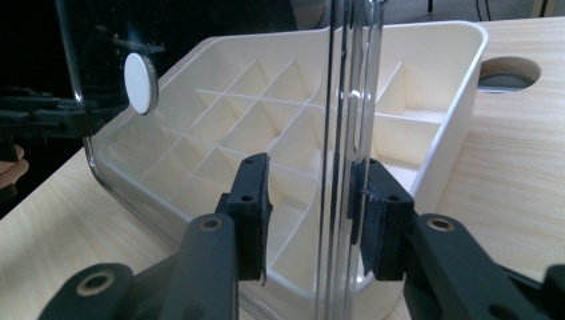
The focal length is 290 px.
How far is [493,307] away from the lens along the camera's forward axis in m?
0.048

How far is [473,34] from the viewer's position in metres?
0.188

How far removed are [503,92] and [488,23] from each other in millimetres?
94

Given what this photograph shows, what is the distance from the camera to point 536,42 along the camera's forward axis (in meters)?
0.255

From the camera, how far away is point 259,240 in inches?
3.05

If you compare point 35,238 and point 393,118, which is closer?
point 393,118

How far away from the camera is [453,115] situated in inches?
6.22

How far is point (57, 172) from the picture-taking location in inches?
19.20

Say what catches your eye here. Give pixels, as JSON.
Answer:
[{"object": "knob", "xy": [139, 83]}, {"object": "box", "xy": [455, 100]}]

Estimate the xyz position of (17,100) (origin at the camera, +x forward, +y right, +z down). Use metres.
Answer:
(0.275, -0.253, -0.056)

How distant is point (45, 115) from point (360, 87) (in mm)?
299

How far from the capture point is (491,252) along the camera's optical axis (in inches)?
6.51

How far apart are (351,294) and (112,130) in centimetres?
27.4

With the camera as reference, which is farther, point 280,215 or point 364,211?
point 280,215

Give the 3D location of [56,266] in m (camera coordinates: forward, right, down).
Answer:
(0.320, -0.251, 0.119)

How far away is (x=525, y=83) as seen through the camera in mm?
250

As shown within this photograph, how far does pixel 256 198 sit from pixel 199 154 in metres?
0.223

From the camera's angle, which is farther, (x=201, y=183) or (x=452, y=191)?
(x=201, y=183)
